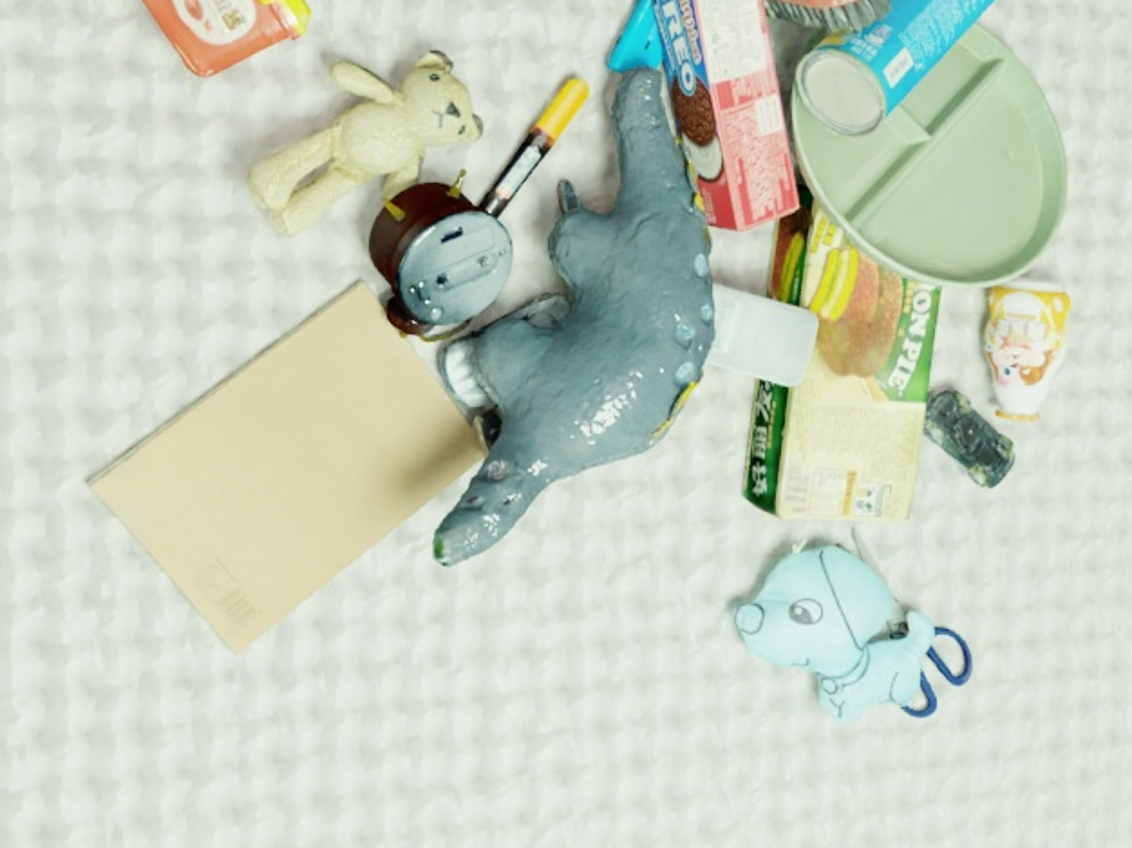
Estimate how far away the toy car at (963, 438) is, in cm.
127.8
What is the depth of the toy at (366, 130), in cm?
103.8
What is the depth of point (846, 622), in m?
1.214
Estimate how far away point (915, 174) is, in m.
1.171
